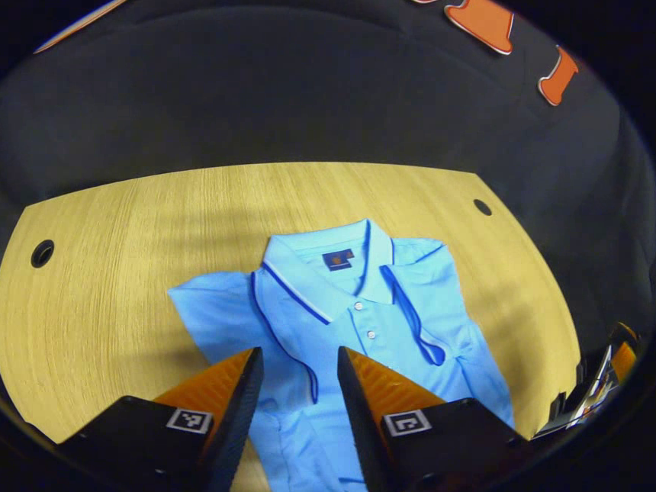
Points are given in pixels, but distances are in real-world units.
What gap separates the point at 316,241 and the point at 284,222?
0.188 feet

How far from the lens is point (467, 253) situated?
0.372 metres

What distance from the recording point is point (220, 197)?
323mm

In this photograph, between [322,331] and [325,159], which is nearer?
[322,331]

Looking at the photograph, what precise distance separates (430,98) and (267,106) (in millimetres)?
259

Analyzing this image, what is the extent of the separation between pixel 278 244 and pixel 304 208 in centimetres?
9.3

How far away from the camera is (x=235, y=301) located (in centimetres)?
22.5

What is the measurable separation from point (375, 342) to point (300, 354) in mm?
82

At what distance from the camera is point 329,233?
31.3 centimetres

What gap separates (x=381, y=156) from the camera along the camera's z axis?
1.456 ft

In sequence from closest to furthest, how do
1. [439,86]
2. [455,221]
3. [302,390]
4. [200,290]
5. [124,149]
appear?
[302,390]
[200,290]
[124,149]
[439,86]
[455,221]

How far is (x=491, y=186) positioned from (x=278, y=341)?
2.394 feet

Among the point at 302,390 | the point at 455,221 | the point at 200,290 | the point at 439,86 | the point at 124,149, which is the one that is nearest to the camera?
the point at 302,390

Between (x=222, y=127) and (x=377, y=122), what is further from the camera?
(x=377, y=122)

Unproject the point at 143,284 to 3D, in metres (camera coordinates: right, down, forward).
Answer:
(-0.205, 0.050, 0.214)

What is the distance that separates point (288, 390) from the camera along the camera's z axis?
7.04 inches

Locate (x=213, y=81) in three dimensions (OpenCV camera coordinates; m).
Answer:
(-0.134, -0.236, 0.212)

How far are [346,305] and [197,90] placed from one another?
0.352 metres

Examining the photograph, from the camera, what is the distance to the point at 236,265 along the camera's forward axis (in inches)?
10.36

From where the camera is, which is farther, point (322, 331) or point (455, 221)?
point (455, 221)

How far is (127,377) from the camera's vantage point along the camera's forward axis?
0.146 m

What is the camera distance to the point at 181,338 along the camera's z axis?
0.635 ft

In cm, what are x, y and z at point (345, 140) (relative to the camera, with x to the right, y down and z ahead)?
(3.3, -20.3, 38.1)
